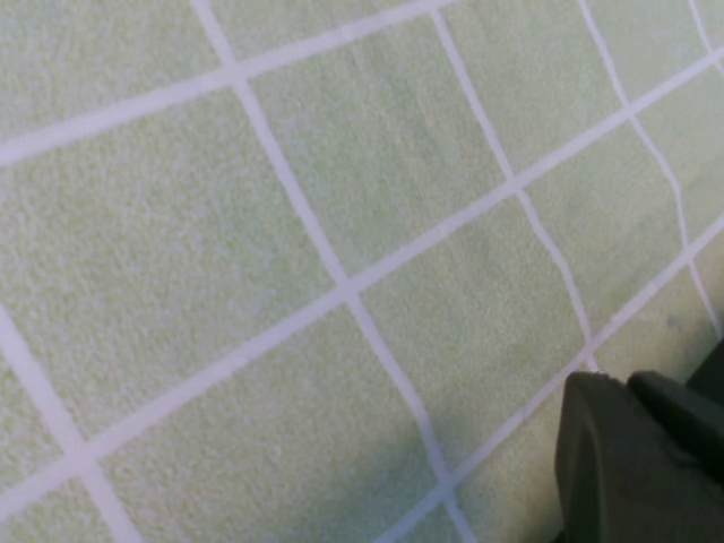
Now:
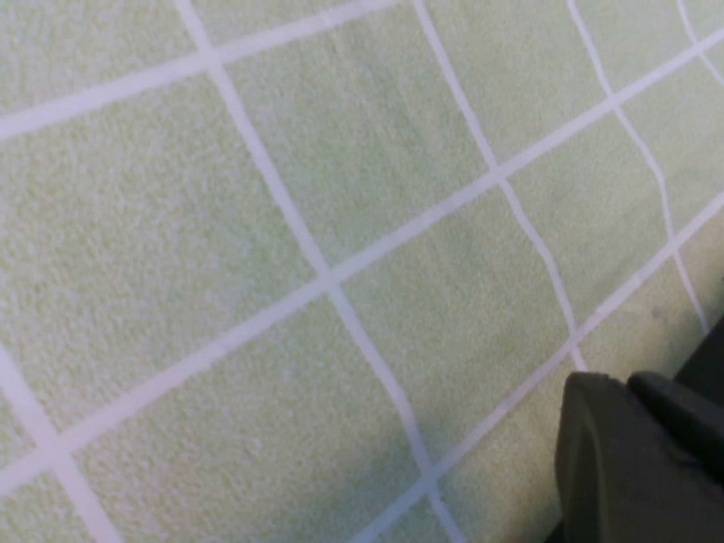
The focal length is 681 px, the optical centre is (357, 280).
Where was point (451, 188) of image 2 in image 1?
[468, 198]
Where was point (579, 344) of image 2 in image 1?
[595, 352]
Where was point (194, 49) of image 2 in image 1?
[218, 64]
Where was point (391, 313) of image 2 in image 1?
[409, 323]
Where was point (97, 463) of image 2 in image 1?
[124, 469]
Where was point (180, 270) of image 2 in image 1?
[204, 281]
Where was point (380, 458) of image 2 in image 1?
[398, 466]
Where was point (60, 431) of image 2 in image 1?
[87, 439]
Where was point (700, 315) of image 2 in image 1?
[715, 322]
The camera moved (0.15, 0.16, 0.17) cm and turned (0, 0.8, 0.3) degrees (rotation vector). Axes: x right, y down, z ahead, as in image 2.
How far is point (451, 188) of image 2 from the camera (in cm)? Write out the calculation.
Match in image 1: (468, 198)
Lens distortion: small
With the camera's turn undone = (468, 198) rotated by (0, -0.8, -0.3) degrees = (458, 198)
Parallax in y = 198 - 188 = 10 px
Pixels from centre = 198 - 280 = -82 px
Depth = (focal length * move down - pixels from centre * move ahead) / parallax = (681 * 0.16 - (-82) * 0.17) / 10 = (108.96 - (-13.94)) / 10 = 122.9 / 10 = 12.3 cm
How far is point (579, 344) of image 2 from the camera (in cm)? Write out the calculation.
Match in image 1: (595, 352)
Lens distortion: small
With the camera's turn undone = (595, 352) rotated by (0, -0.8, -0.3) degrees = (585, 350)
Parallax in x = 585 - 579 = 6 px, too small to triangulate
Estimated depth ≈ 14.5 cm
